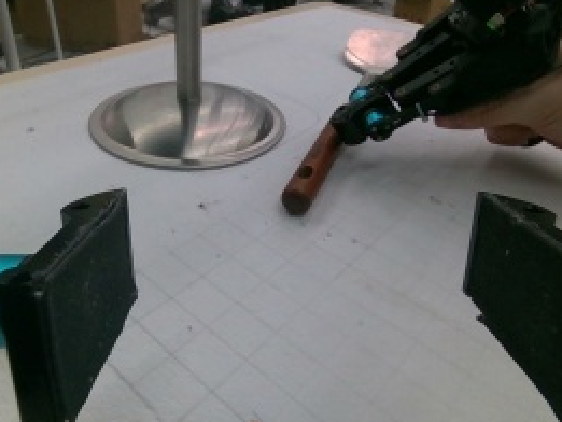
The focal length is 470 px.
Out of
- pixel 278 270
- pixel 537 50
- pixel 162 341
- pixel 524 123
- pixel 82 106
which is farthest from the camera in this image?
pixel 82 106

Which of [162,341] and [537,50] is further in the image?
[537,50]

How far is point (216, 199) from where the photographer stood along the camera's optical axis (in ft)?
0.931

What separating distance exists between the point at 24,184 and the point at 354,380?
221mm

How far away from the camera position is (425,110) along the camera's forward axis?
0.969 ft

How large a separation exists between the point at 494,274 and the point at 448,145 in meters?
0.298

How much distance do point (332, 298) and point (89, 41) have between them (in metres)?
2.325

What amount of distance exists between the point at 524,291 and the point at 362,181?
232 mm

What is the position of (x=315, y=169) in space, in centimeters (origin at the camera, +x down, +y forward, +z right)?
(-2.6, 28.7, 2.1)

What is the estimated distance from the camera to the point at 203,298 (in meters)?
0.220

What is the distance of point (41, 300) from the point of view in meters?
0.062

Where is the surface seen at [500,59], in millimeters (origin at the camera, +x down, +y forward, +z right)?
(-87, 272, 126)

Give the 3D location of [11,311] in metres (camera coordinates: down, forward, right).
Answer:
(0.014, 0.062, -0.037)

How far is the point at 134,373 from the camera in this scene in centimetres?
18.5

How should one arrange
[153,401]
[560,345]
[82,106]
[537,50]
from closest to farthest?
1. [560,345]
2. [153,401]
3. [537,50]
4. [82,106]

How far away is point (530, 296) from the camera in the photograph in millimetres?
84

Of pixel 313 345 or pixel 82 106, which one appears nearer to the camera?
pixel 313 345

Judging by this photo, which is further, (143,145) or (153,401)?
(143,145)

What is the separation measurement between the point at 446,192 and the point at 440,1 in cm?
273.5

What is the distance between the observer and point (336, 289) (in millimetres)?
233

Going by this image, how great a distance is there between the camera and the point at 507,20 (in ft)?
0.875

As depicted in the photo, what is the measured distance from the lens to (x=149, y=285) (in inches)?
8.76

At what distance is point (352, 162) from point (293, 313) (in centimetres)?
14.9
